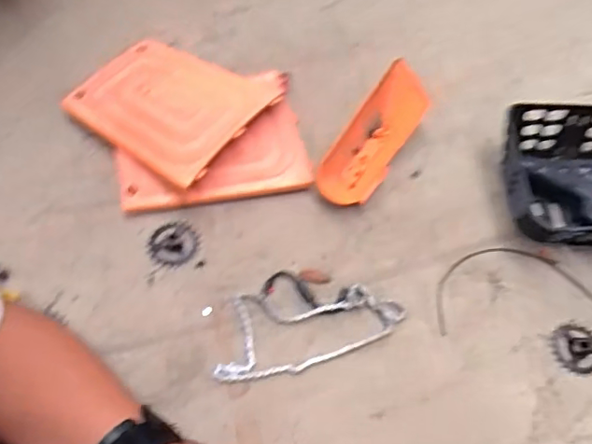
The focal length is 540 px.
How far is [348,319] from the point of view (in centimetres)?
87.9

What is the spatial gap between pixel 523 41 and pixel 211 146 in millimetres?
752

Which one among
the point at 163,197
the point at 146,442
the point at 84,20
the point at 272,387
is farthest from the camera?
the point at 84,20

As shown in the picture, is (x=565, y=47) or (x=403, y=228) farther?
(x=565, y=47)

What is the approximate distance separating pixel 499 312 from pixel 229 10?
0.85 meters

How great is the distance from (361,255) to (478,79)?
52.0 centimetres

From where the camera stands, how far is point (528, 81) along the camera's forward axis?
3.833 feet

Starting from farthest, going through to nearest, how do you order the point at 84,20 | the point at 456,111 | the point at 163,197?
the point at 84,20, the point at 456,111, the point at 163,197

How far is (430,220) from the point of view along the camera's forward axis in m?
0.99

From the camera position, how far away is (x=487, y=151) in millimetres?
1074

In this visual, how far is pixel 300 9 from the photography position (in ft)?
4.05

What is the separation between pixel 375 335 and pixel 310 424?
0.17m

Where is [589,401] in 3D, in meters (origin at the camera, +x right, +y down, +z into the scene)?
(0.458, 0.280, 0.848)

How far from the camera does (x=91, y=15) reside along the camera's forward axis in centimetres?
127.4

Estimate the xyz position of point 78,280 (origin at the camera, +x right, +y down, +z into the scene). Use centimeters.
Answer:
(-34.7, 9.3, 87.0)

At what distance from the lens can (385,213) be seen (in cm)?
98.9

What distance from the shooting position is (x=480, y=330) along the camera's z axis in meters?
0.90

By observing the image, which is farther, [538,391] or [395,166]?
[395,166]

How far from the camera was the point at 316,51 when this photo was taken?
1.17m

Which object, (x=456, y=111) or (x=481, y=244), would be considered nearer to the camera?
(x=481, y=244)

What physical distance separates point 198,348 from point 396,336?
1.034ft

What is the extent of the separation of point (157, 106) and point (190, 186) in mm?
176

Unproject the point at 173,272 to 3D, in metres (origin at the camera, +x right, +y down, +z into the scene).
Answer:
(-0.204, 0.085, 0.904)
